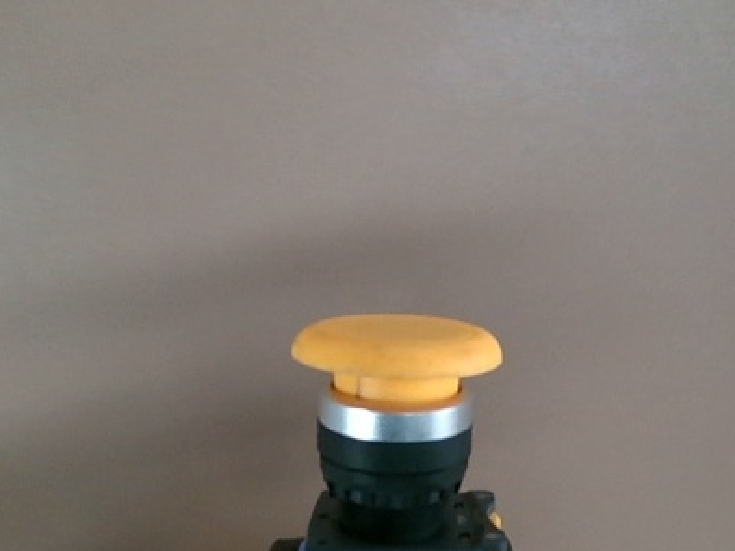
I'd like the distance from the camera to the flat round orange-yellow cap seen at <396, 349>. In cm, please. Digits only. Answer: 13.1
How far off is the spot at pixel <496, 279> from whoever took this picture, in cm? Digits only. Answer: 38.3
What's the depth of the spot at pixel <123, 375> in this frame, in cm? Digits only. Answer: 41.5
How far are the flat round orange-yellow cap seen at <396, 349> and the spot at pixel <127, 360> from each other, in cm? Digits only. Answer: 31.6
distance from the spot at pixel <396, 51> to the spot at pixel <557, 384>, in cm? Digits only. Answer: 19.7
